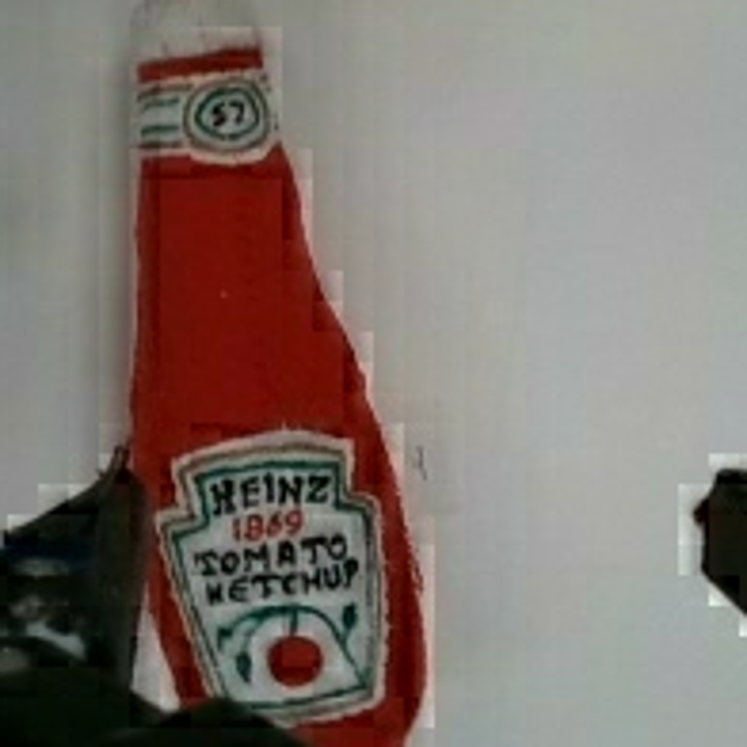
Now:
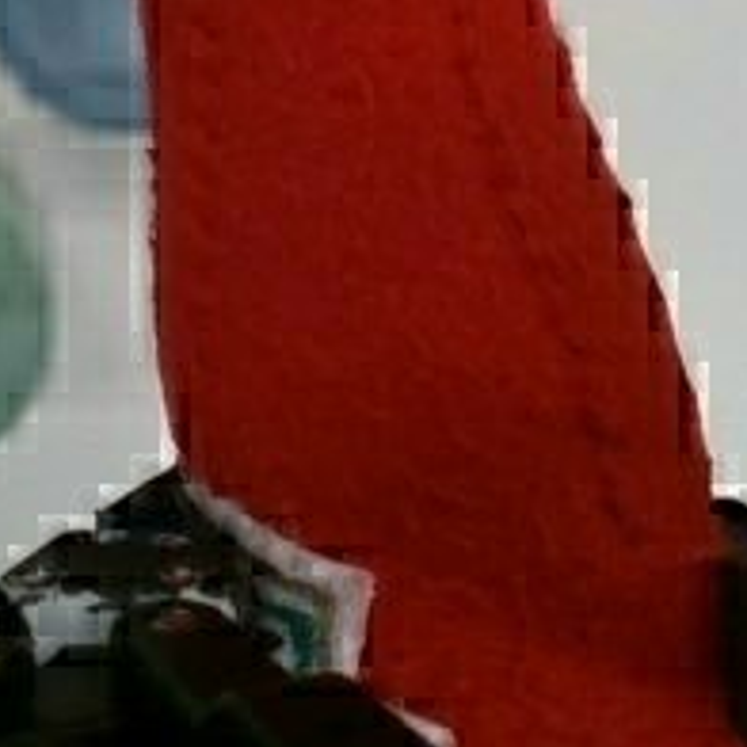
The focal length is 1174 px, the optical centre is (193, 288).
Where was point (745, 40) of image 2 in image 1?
out of view
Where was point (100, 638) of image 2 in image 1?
on the gripper
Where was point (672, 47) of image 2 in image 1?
out of view
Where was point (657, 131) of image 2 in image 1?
out of view
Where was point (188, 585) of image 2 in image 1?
on the gripper
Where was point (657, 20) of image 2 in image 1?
out of view
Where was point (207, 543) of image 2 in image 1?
on the gripper
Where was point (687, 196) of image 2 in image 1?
out of view
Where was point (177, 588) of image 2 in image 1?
on the gripper
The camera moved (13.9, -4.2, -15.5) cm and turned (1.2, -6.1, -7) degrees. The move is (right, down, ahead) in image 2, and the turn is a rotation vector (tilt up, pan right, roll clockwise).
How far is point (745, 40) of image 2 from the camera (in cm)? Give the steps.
Match in image 1: out of view, so can't triangulate
Depth ≈ 49.2 cm
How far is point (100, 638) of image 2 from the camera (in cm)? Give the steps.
Match in image 1: it moves with the camera, so can't triangulate
Depth ≈ 10.8 cm
